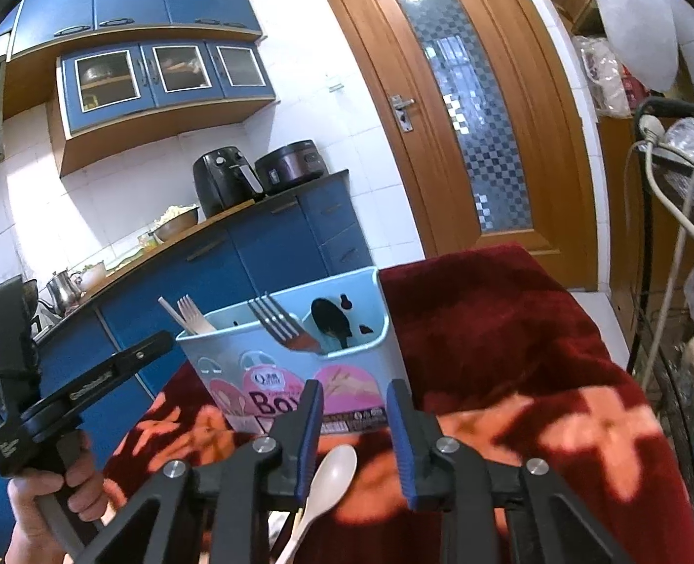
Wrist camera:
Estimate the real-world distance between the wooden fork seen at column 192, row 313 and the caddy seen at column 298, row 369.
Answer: 14.1 cm.
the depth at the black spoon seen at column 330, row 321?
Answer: 24.9 cm.
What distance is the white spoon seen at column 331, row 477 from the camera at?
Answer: 17.3 cm.
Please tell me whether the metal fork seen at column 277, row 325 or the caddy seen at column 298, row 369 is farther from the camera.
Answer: The caddy.
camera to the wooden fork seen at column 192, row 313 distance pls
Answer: 27.7 cm.
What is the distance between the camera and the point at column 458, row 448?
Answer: 7.0 cm.
